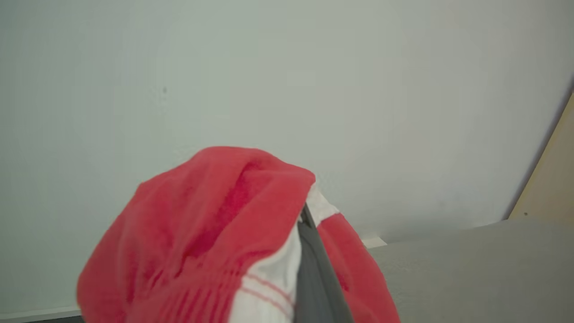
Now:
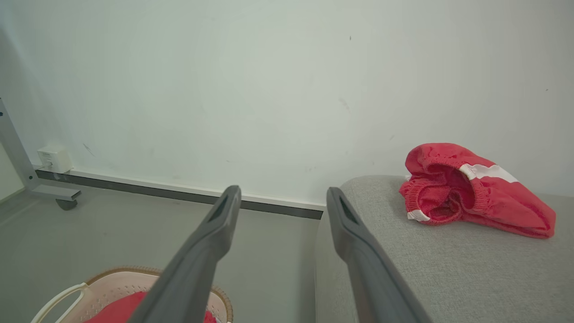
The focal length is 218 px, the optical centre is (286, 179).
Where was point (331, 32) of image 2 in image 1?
[157, 78]
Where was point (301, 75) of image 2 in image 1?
[128, 136]
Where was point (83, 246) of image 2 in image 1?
out of view
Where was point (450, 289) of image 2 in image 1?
out of view
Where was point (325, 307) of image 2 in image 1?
out of view
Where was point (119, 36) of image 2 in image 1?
out of view
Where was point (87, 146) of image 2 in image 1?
out of view
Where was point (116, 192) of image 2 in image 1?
out of view
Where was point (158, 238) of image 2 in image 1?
out of view
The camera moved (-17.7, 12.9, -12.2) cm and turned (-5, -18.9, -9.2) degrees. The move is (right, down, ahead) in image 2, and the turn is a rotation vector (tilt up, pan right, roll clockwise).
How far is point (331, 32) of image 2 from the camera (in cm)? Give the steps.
Same point in image 1: (157, 78)
Lens distortion: small
Without the rotation = (157, 78) rotated by (5, 18.9, 9.2) degrees = (254, 54)
Shift in x = 254 − 331 = -77 px
Pixels from centre = 254 − 286 = -32 px
Depth = (focal length × move right − pixels from centre × move ahead) / shift = (218 × (-17.7) − (-32) × (-12.2)) / (-77) = (-3858.6 − 390.4) / (-77) = -4249 / (-77) = 55.2 cm
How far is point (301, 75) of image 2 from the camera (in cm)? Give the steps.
Same point in image 1: (128, 136)
Lens distortion: small
Without the rotation = (128, 136) rotated by (5, 18.9, 9.2) degrees = (225, 107)
Shift in x = 225 − 301 = -76 px
Pixels from centre = 225 − 286 = -61 px
Depth = (focal length × move right − pixels from centre × move ahead) / shift = (218 × (-17.7) − (-61) × (-12.2)) / (-76) = (-3858.6 − 744.2) / (-76) = -4602.8 / (-76) = 60.6 cm
